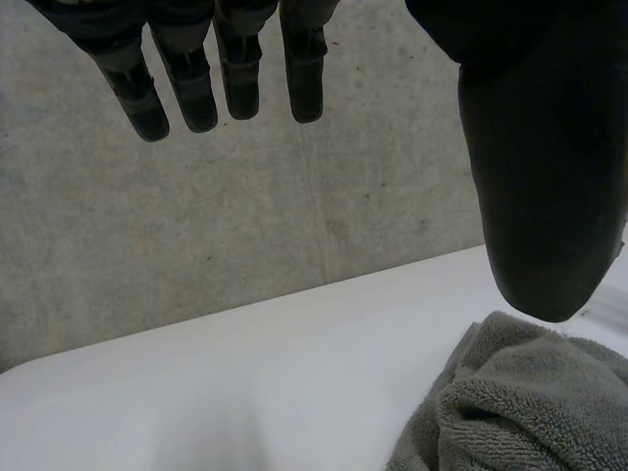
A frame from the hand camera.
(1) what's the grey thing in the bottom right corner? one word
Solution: Towel
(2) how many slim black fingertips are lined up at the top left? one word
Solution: Four
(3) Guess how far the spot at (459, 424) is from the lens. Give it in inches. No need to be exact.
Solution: 10 inches.
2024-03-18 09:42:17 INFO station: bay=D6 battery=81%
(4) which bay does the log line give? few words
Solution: Bay D6
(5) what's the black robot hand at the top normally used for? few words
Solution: Gripping and handling objects
